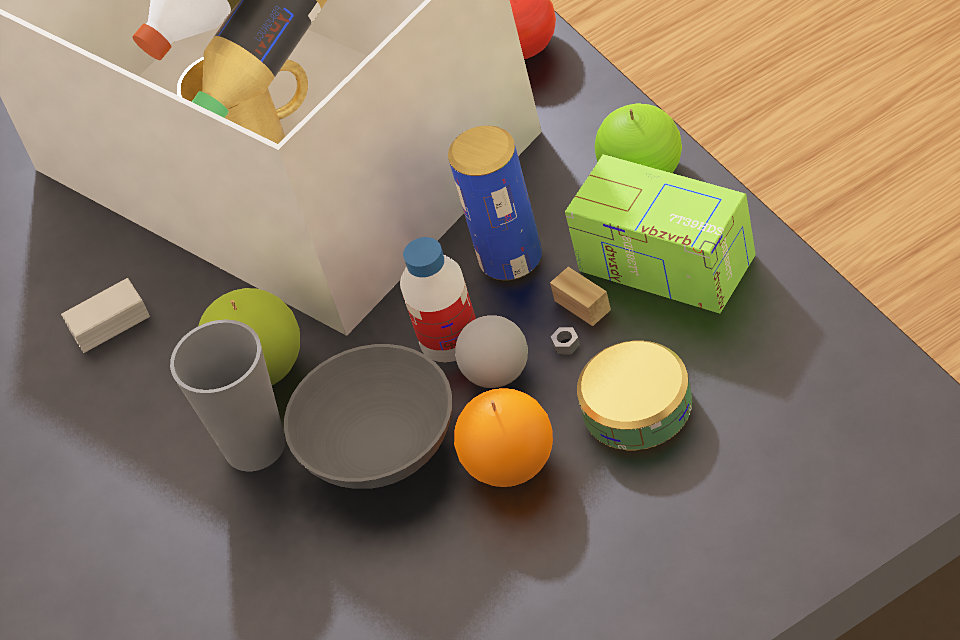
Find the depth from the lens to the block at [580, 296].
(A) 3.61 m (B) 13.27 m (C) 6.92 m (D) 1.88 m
D

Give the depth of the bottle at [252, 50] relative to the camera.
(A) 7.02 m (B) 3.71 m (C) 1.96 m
C

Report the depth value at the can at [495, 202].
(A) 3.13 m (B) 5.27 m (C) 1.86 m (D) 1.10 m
C

